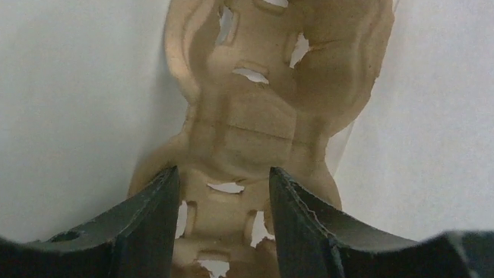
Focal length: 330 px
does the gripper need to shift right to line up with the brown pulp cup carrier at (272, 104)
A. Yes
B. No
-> A
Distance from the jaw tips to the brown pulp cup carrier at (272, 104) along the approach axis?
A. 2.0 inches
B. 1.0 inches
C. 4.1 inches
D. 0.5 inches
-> B
